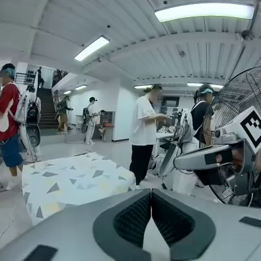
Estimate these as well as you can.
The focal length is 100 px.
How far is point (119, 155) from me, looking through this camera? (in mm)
Depth: 2971 millimetres.
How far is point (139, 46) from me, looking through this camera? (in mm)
Depth: 1987 millimetres.
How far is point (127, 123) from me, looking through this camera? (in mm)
Depth: 4891 millimetres.
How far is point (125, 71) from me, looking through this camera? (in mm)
Depth: 3746 millimetres.
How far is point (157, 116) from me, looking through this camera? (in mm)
Depth: 1377 millimetres.
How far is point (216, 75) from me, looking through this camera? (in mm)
Depth: 2319 millimetres.
